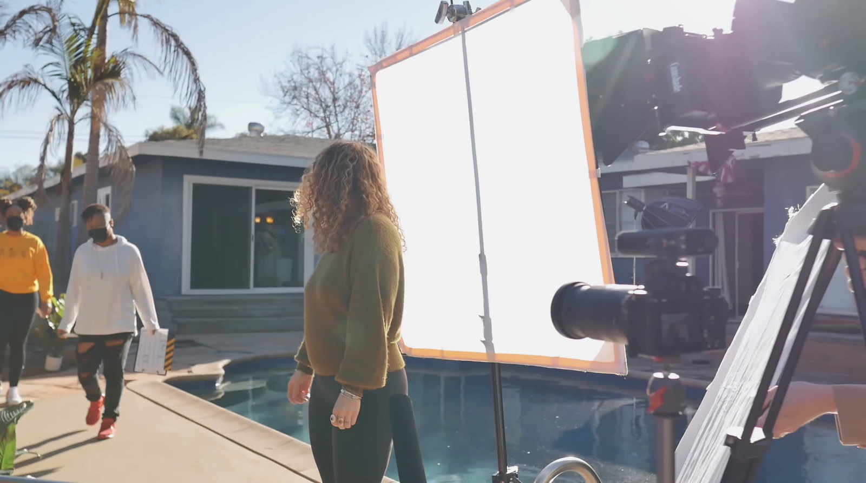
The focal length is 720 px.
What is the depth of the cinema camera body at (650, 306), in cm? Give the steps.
Endpoints: (550, 303), (727, 303)
Actual size: about 31.6 cm
Size in the image = 727 - 550 = 177 px
Depth = focal length * actual size / size in the image = 720 * 31.6 / 177 = 128.5 cm
